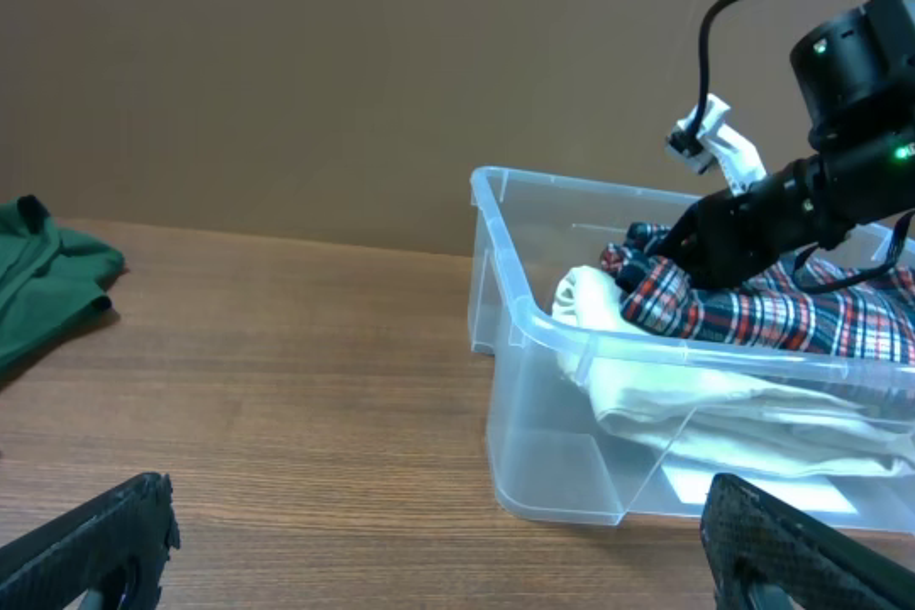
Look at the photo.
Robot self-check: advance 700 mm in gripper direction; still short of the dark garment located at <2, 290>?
no
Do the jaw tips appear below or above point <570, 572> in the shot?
In the shot, the jaw tips are above point <570, 572>.
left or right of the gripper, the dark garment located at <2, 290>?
Going by the photo, left.
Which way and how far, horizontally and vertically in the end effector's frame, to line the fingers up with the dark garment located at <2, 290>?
Move 300 mm to the left and 81 mm down.
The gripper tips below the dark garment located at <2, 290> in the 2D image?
Yes.
